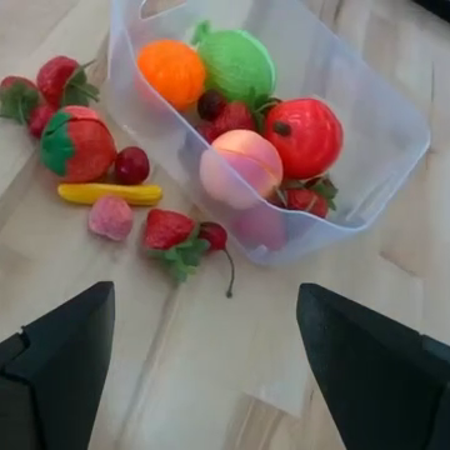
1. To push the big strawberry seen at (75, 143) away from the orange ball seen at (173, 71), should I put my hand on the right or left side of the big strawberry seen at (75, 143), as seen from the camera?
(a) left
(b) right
(b)
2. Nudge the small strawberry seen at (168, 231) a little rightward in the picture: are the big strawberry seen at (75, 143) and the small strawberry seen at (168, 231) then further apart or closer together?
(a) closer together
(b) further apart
(b)
